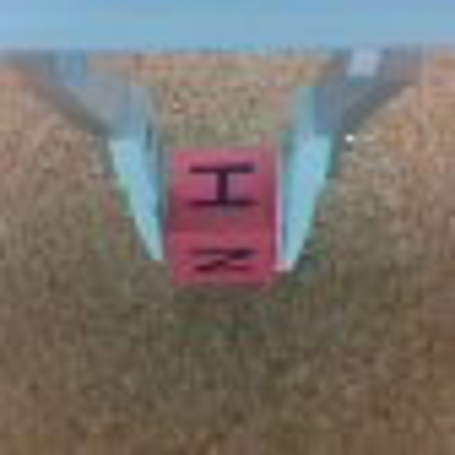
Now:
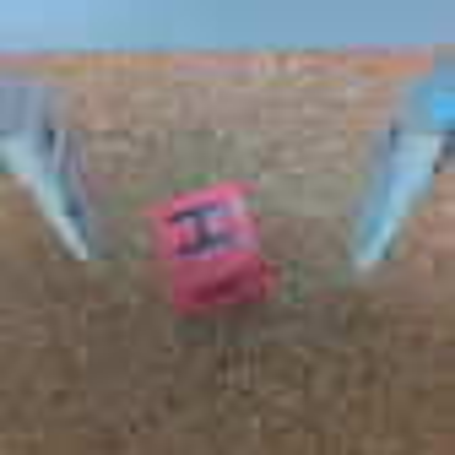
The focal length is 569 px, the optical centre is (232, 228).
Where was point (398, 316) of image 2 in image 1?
[443, 278]
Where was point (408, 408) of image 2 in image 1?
out of view
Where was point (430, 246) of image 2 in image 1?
out of view
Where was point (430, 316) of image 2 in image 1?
out of view
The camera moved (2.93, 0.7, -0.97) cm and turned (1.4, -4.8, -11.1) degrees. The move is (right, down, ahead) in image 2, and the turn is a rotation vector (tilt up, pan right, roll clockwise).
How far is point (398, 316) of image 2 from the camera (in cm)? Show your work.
In image 1: (443, 278)
Lens distortion: small
Corrected for the turn = (443, 278) rotated by (-1.4, 4.8, 11.1) degrees = (484, 340)
Disparity in x = 484 − 398 = 86 px
Pixels from centre = 484 − 232 = 252 px
Depth = (focal length × move right − pixels from centre × move ahead) ÷ disparity = (569 × 2.93 − 252 × (-0.97)) ÷ 86 = (1667.17 − (-244.44)) ÷ 86 = 1911.61 ÷ 86 = 22.2 cm
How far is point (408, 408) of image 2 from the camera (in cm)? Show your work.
In image 1: out of view, so can't triangulate
Depth ≈ 20.9 cm
